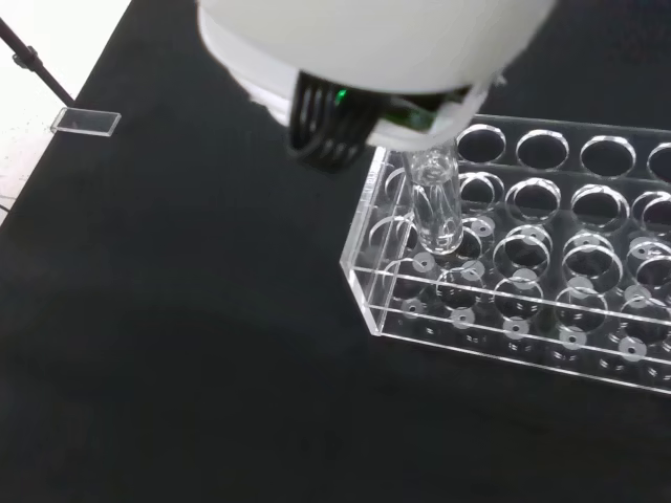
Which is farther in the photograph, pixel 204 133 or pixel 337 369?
pixel 204 133

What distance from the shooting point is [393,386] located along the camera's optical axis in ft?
0.958

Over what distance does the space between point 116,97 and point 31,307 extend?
0.151 metres

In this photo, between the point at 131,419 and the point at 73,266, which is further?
the point at 73,266

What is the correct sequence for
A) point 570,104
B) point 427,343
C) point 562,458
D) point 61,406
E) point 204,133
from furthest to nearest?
1. point 204,133
2. point 570,104
3. point 61,406
4. point 427,343
5. point 562,458

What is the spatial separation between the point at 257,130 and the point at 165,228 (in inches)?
3.19

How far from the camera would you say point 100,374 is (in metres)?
0.327

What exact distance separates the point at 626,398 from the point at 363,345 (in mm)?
115

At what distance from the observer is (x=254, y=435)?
0.967ft

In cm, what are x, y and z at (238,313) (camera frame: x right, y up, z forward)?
(-5.1, -3.2, 32.8)

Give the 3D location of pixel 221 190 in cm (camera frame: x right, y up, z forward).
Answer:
(-6.7, 3.6, 37.0)

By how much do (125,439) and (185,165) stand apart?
0.162 m

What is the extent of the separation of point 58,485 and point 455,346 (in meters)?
0.197

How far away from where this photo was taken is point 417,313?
298 millimetres

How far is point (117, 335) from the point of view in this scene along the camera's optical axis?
0.336 metres

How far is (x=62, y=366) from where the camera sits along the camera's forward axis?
13.15 inches

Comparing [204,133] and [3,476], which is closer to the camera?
[3,476]

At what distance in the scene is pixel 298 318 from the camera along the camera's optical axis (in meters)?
0.319

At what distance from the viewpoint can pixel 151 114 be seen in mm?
411

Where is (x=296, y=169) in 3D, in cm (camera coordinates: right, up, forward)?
(-2.4, 4.8, 36.6)

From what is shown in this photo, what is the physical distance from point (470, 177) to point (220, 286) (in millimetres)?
141

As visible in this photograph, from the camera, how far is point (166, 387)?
1.036 ft

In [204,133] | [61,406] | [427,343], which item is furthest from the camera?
[204,133]
